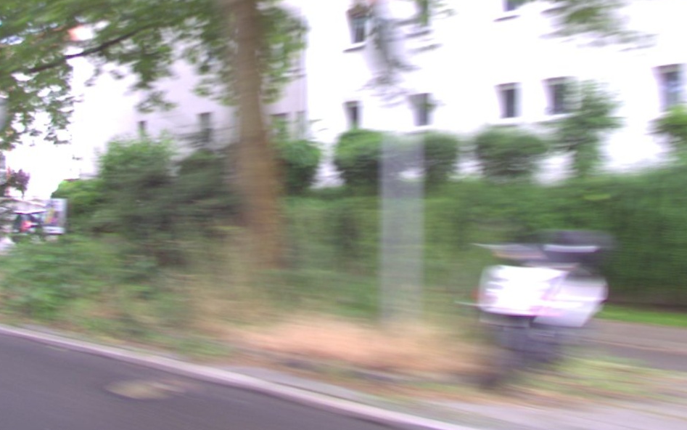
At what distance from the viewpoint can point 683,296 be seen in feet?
37.5

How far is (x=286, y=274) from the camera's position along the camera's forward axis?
7.73 metres

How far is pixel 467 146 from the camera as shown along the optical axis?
14.8 metres

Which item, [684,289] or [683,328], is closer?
[683,328]

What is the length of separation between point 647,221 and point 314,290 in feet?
20.2

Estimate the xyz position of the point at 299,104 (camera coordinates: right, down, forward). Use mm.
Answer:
(-1438, -3459, 23204)

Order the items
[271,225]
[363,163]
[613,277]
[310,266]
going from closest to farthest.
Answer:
[310,266] < [271,225] < [613,277] < [363,163]

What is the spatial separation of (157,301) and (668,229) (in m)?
7.73

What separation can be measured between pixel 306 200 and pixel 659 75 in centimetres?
1144

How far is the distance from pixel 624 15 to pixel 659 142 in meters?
9.25

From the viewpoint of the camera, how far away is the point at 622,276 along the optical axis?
11.8m

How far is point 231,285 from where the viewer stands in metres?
7.21

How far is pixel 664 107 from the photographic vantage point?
16.2 meters

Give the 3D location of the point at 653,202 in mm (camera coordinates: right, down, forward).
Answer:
(4769, -197, 11484)

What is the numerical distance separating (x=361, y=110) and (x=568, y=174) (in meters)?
10.5

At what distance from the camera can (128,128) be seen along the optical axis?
26552mm

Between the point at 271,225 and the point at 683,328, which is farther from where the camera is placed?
the point at 683,328

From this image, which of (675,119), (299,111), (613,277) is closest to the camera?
(613,277)

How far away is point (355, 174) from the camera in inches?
621

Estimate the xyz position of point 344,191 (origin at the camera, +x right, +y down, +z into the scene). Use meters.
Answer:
(-0.01, -0.56, 17.14)

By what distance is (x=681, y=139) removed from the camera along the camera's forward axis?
43.2 ft

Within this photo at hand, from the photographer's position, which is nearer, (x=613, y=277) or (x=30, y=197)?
(x=613, y=277)

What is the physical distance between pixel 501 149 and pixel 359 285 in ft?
27.5
